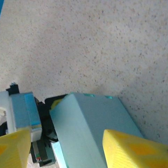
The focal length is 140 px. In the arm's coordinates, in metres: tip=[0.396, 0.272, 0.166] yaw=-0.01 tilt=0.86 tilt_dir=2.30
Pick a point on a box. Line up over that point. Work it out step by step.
Box: at (91, 129)
Spot straight below the gripper: (108, 123)
Error right in the picture: about -0.005 m
Error up in the picture: about -0.003 m
Picture right, in the arm's axes = (cos(yaw), sin(yaw)) = (cos(-0.01), sin(-0.01)) = (1.000, -0.010)
Picture up, in the arm's axes = (-sin(yaw), cos(yaw)) = (0.010, 1.000)
Move = error right * picture right + error up * picture up = -0.005 * (1.000, -0.010) + (-0.003) * (0.010, 1.000) = (-0.005, -0.003) m
Goal = tip + move = (0.396, 0.272) + (-0.005, -0.003) = (0.391, 0.269) m
Distance to move = sqrt((-0.005)^2 + (-0.003)^2) = 0.006 m
Lined up already (within 0.02 m)? 0.006 < 0.02, so yes
